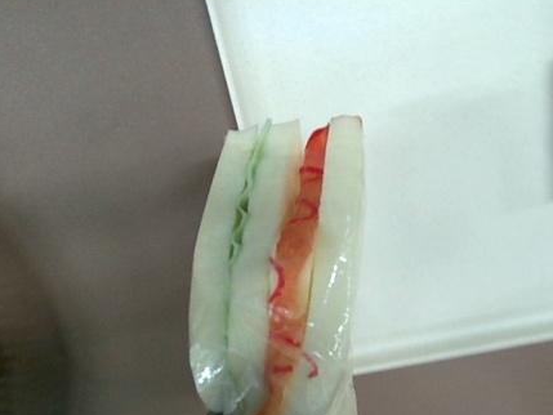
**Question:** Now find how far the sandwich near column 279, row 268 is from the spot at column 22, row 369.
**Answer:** About 26.3 centimetres.

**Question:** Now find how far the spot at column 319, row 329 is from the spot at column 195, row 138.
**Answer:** About 17.1 centimetres.

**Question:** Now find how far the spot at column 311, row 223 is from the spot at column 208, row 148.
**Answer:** About 14.2 centimetres.

